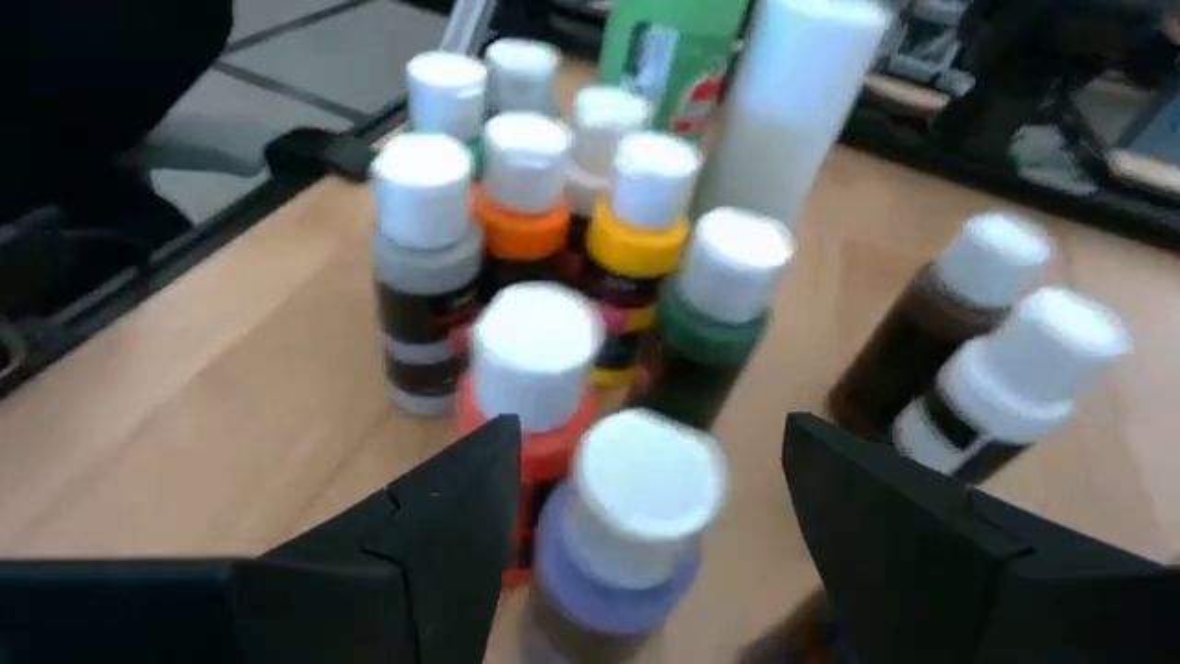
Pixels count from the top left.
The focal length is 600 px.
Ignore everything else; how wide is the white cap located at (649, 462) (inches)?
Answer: about 1.0 in
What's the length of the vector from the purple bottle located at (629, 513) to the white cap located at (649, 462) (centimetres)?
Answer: about 1.0 cm
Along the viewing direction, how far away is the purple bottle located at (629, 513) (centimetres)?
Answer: about 10.4 cm
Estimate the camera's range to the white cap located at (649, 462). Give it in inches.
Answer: about 4.3 in
